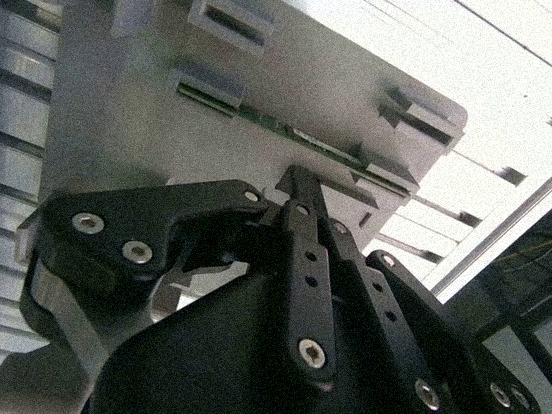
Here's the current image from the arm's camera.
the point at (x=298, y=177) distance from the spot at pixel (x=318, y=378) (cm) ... 11
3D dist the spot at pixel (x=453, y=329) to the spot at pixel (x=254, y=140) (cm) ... 14
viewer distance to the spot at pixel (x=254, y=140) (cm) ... 20
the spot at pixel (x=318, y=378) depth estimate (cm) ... 6
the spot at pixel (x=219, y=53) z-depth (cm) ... 17
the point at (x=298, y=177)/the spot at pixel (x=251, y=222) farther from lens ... point at (x=298, y=177)
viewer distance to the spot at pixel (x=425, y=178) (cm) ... 22
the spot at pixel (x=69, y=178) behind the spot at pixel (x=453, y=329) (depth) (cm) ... 12
